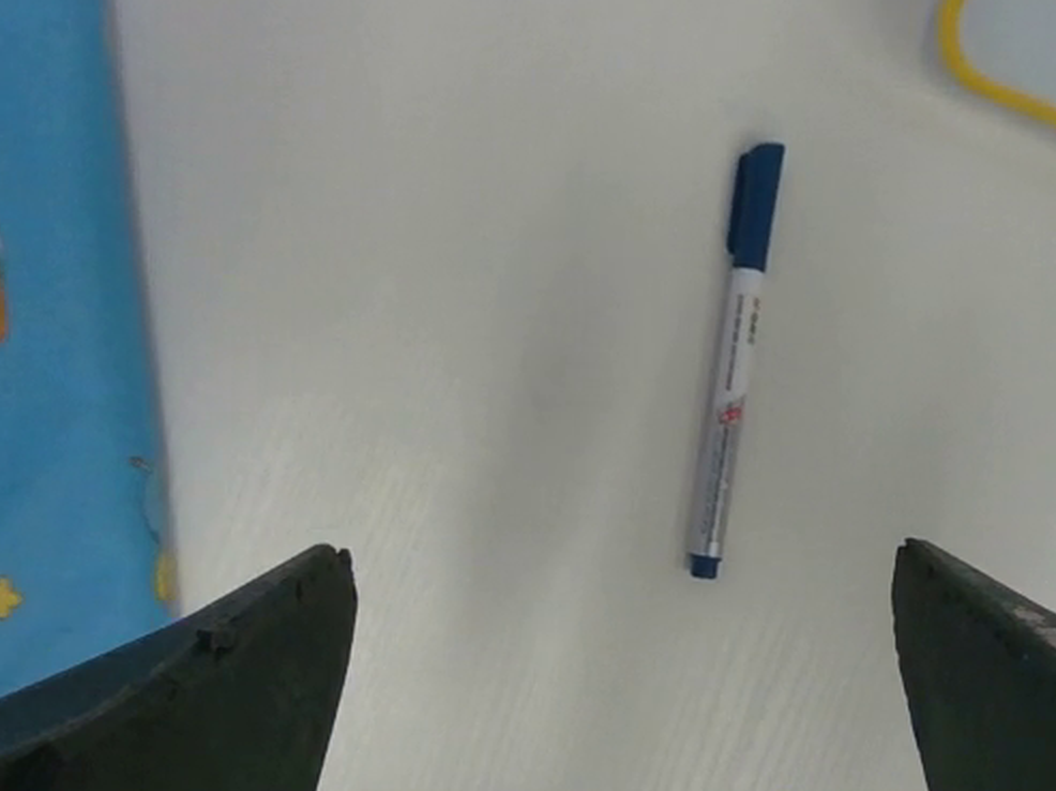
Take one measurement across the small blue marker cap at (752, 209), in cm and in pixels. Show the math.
True span ~ 3.9 cm
Endpoints: (743, 266), (763, 145)
Span in pixels = sqrt((763 - 743)**2 + (266 - 145)**2) = 123 px
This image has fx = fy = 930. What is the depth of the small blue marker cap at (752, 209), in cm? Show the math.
Depth = focal length * true span / span in pixels = 930 * 3.9 / 123 = 29.5 cm
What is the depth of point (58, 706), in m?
0.085
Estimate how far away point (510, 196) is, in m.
0.294
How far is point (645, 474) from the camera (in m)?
0.300
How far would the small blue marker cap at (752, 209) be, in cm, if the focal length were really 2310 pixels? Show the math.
Depth = focal length * true span / span in pixels = 2310 * 3.9 / 123 = 73.2 cm
